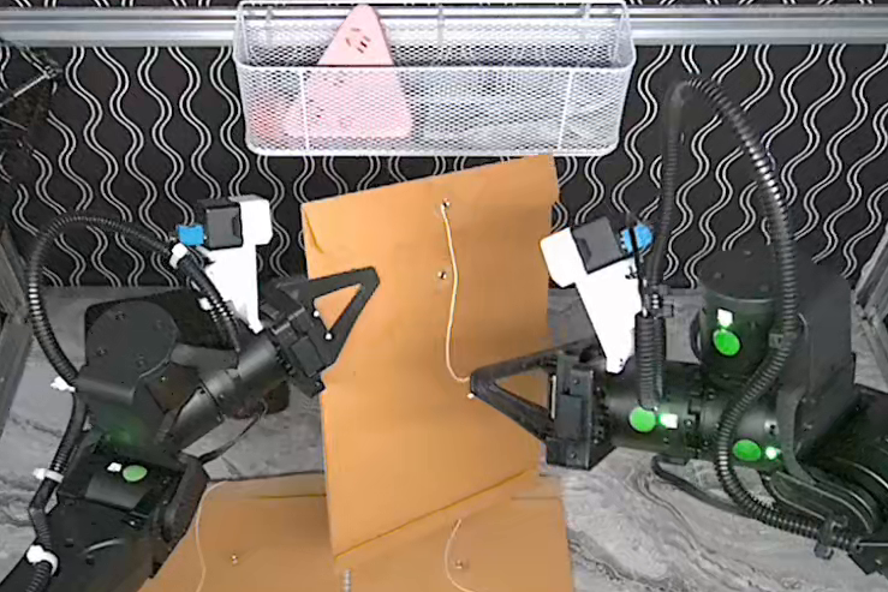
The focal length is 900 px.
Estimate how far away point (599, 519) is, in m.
1.008
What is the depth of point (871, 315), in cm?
126.0
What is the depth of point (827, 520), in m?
0.437
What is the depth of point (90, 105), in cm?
105.5
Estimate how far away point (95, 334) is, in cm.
56.1
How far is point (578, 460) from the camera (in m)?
0.521
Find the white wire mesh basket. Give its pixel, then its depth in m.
(565, 78), 0.863 m
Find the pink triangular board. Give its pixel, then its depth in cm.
(355, 91), 88.0 cm
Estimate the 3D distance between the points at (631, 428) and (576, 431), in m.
0.034
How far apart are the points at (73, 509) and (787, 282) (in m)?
0.430
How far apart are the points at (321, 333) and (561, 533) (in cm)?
45.4
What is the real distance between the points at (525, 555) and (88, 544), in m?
0.553
